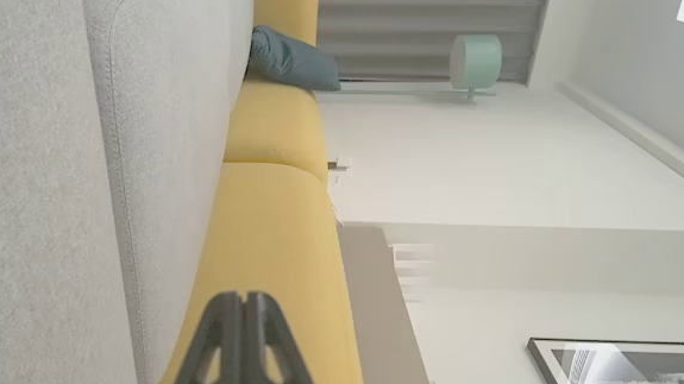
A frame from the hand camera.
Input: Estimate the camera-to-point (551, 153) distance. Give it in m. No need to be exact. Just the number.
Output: 2.8
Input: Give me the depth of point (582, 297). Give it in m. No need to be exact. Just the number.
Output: 2.3
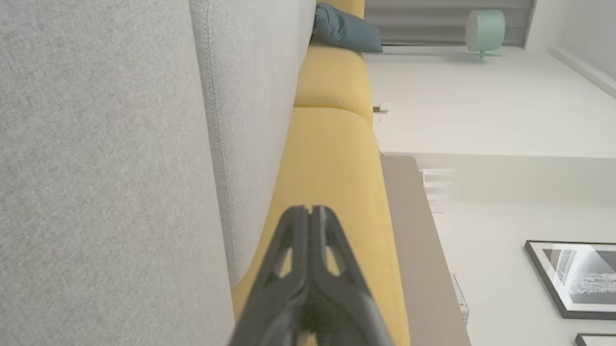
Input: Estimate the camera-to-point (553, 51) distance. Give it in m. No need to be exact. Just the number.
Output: 3.4
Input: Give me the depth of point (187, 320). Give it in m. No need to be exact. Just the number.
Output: 0.4
